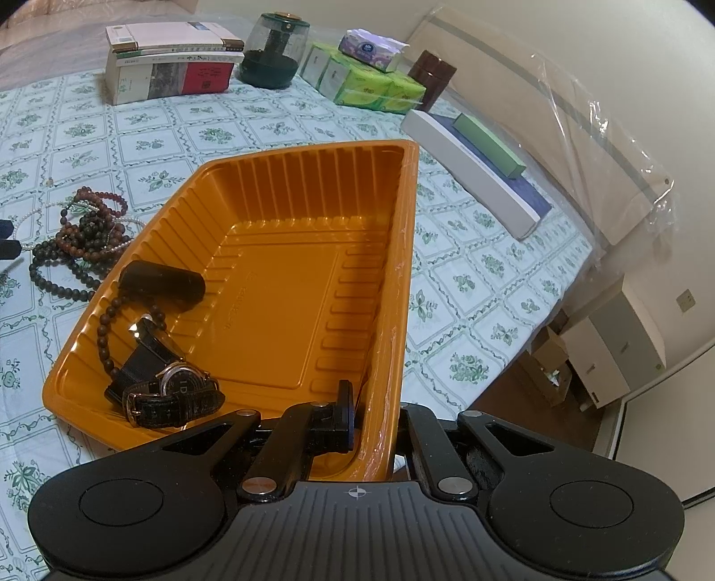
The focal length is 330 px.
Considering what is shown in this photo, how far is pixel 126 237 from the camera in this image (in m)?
0.240

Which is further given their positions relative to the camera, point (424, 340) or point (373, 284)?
point (424, 340)

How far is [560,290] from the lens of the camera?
1.755ft

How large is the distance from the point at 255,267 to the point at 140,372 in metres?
0.128

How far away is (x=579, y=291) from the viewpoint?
1.351m

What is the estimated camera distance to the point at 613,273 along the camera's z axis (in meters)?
1.210

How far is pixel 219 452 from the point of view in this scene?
2.45 inches

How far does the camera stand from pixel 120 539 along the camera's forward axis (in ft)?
0.111

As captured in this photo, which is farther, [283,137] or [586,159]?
[586,159]

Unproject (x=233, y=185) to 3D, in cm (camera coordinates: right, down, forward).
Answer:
(-11.8, -11.9, 29.1)

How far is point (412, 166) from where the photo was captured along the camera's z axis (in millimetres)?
210

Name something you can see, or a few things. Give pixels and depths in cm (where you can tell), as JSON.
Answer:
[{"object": "orange plastic tray", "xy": [291, 267], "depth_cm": 26.1}, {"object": "black cylinder", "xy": [161, 279], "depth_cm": 21.1}, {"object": "dark bead bracelet", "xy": [104, 330]}, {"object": "floor", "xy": [527, 402], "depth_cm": 113.5}]

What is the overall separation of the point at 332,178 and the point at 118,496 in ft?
0.907

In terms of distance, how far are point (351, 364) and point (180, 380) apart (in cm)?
10.2

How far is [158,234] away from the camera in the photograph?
0.757ft

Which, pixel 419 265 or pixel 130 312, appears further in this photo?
pixel 419 265

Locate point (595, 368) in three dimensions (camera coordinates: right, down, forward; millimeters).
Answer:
(1020, 248, 1151)

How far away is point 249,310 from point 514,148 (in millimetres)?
1482
